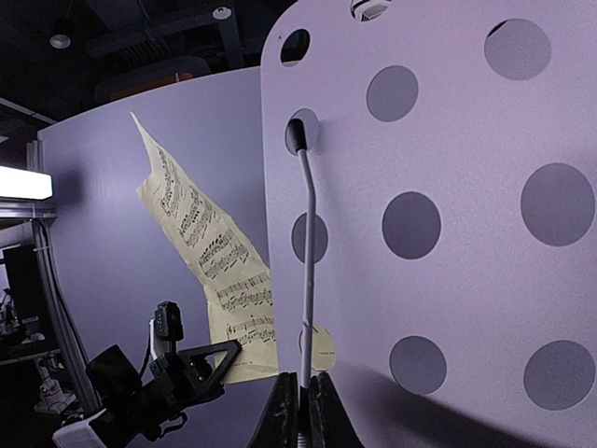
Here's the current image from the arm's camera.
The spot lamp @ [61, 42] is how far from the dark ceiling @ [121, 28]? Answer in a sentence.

A straight line from the dark ceiling @ [121, 28] to the spot lamp @ [61, 42] would be 62.3 cm long.

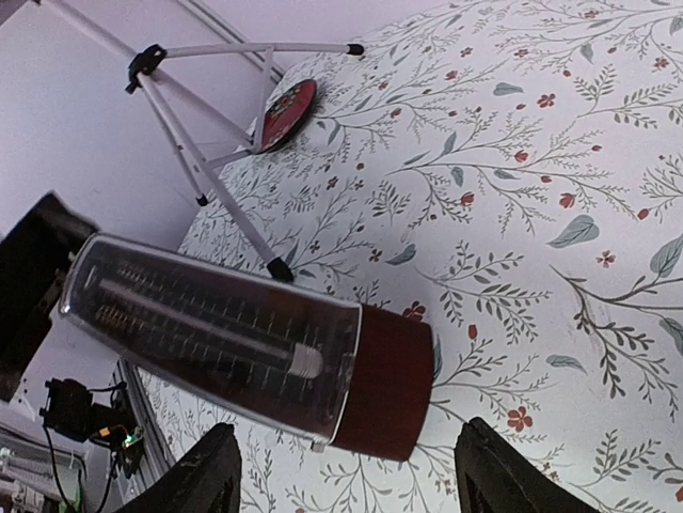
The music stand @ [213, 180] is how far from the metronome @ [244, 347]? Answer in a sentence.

A straight line from the metronome @ [244, 347] to the music stand @ [213, 180] would be 24.8 cm long.

